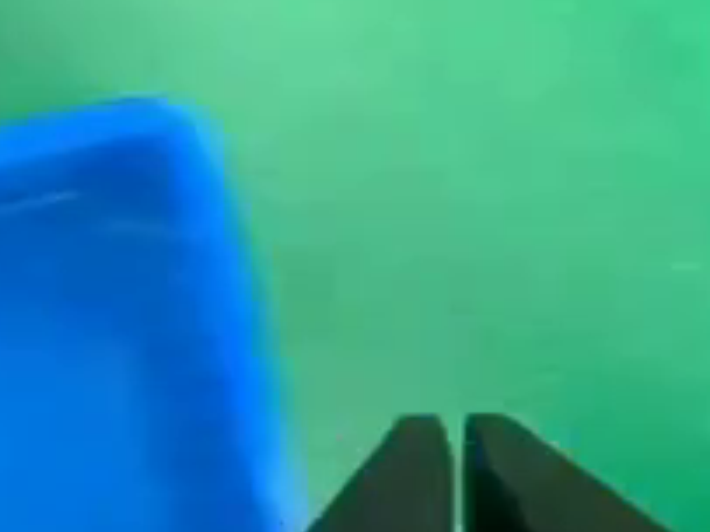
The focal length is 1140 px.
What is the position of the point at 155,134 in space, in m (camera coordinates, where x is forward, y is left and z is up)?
(0.218, 0.038, 0.025)

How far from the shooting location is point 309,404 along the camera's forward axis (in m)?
0.237

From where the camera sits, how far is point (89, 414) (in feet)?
0.737

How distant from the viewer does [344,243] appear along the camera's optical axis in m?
0.233

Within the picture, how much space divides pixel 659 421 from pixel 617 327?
2.6 centimetres

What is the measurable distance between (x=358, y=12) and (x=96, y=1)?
0.168ft

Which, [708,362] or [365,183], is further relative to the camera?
[708,362]

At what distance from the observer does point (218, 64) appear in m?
0.220

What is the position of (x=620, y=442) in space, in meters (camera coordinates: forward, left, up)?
(0.258, -0.060, -0.040)

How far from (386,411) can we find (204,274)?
0.162 ft

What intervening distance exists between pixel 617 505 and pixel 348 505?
0.065 feet

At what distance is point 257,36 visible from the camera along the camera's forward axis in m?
0.221

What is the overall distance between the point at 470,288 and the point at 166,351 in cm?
6.5

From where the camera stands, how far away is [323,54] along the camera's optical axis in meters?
0.225

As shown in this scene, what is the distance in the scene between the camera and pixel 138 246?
0.222 m

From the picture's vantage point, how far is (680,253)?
0.832 feet

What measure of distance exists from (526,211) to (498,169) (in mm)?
11

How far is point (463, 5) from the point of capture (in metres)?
0.231

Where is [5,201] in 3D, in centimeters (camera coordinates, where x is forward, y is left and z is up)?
(21.4, 6.6, 1.2)
